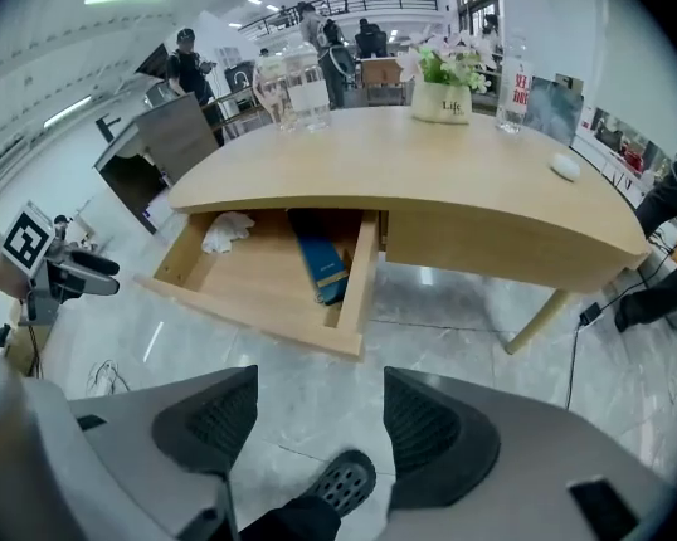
Where in the image do you see the blue book, and how far from the camera (in cm)? Don't guess: give NOT_FOUND if it isn't shown.
Answer:
(322, 261), 25.1 cm
Give me the range from the camera to the spot at pixel (345, 178). Answer in cm.
Answer:
20.1
Find the white cloth and give the pixel. Don't guess: give NOT_FOUND if it isn't shown.
Answer:
(222, 229)
Report the depth value at the spot at pixel (386, 312). Answer in cm.
Answer:
57.8
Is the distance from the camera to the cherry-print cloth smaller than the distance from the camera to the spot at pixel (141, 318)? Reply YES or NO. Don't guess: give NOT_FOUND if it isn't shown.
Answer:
NOT_FOUND
